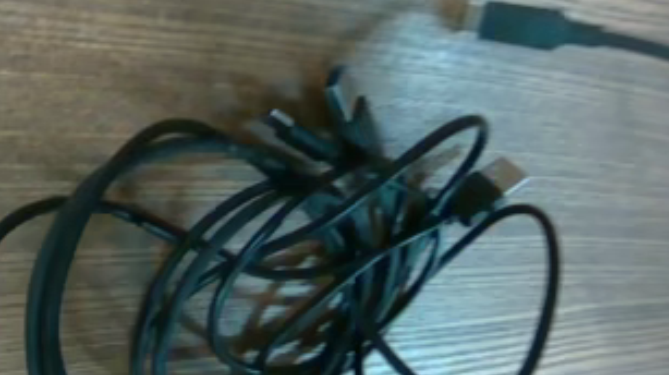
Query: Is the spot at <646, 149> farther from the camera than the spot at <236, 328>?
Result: Yes
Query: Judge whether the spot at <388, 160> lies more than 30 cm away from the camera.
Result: No
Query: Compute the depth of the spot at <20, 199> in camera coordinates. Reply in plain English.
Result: Roughly 17.2 cm from the viewpoint.
